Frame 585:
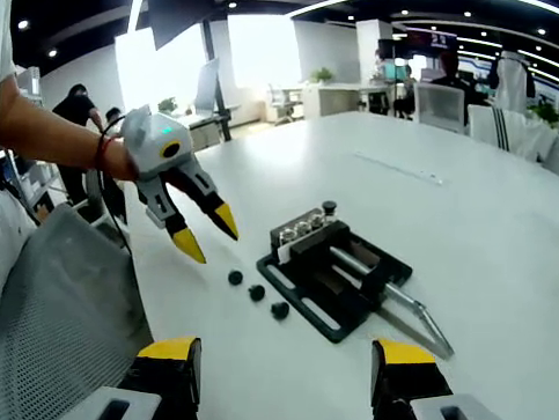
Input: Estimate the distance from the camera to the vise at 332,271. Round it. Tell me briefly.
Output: About 26 centimetres.
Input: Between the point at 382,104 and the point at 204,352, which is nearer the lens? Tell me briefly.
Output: Pretty sure it's the point at 204,352.
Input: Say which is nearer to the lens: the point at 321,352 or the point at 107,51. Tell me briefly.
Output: The point at 321,352 is in front.
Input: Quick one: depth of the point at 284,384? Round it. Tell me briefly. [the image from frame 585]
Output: It's about 18 centimetres away.
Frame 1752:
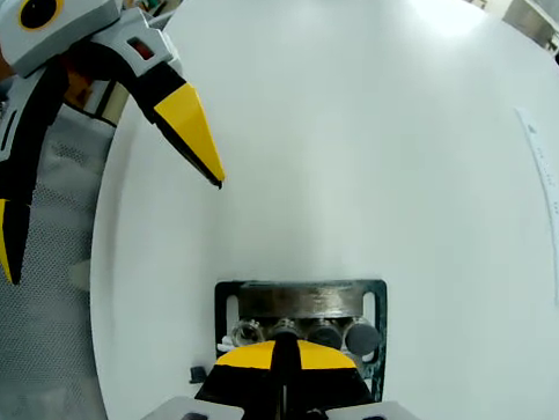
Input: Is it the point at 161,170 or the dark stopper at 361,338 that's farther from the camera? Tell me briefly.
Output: The point at 161,170, I'd say.
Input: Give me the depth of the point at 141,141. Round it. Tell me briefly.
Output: Somewhere near 25 centimetres.
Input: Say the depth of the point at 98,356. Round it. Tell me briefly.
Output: Approximately 18 centimetres.
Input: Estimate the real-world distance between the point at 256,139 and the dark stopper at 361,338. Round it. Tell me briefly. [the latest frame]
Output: Straight line: 19 centimetres.
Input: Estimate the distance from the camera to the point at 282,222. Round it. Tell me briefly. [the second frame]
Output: It's 21 centimetres away.
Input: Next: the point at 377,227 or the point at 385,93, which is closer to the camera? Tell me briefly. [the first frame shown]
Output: The point at 377,227, I think.
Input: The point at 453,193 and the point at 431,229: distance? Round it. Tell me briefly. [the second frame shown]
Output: It comes to 5 centimetres.
